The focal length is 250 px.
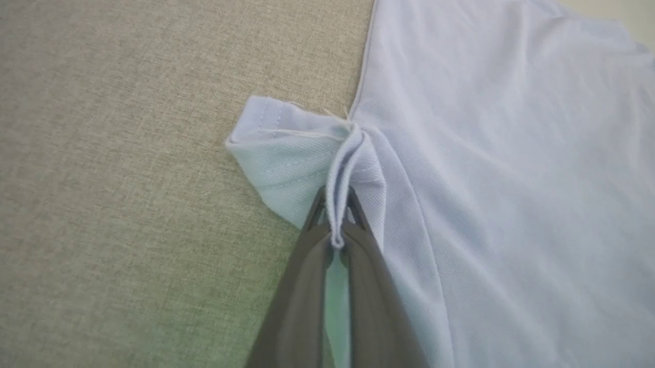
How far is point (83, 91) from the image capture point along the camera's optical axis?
11.8 cm

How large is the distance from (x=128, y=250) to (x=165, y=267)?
0.67 inches

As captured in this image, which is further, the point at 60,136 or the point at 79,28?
the point at 79,28

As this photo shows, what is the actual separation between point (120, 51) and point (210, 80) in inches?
2.00

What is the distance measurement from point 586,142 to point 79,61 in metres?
0.317

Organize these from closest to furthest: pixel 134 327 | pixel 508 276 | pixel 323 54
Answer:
pixel 134 327 → pixel 508 276 → pixel 323 54

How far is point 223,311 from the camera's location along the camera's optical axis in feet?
0.338

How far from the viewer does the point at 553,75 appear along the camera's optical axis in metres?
0.185

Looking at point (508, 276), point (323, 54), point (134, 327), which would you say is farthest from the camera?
point (323, 54)

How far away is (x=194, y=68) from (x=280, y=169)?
78 millimetres

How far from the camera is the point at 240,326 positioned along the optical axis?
103 millimetres

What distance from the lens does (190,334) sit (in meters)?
0.098

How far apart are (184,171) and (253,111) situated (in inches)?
1.72

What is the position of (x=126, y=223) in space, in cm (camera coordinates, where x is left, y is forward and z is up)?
(8.6, 10.4, -2.1)

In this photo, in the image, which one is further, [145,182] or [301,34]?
[301,34]

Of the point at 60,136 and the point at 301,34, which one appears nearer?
the point at 60,136

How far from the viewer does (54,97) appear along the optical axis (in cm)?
11.4

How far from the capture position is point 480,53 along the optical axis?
0.180m

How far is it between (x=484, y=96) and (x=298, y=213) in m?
0.144

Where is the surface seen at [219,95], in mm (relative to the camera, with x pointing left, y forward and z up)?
(57, 131, 41)

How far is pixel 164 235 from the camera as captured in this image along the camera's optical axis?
10.6cm

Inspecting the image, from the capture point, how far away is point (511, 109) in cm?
16.3

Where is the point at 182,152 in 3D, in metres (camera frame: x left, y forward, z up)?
(0.069, 0.118, 0.010)
